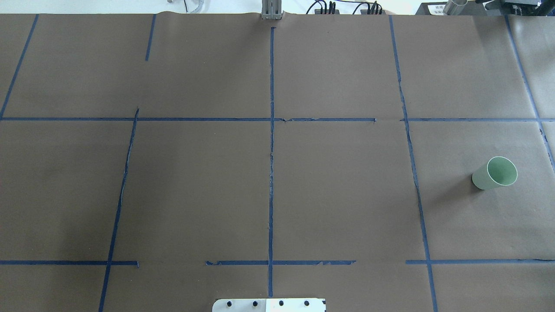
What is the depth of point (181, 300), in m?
0.723
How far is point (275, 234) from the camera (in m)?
0.782
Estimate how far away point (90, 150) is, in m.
0.859
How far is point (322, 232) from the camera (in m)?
0.785
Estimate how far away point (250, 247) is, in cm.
76.9
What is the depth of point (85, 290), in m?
0.729
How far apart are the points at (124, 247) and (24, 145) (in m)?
0.430
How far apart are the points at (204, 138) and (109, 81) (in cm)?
36.3
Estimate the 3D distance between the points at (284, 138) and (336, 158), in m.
0.159
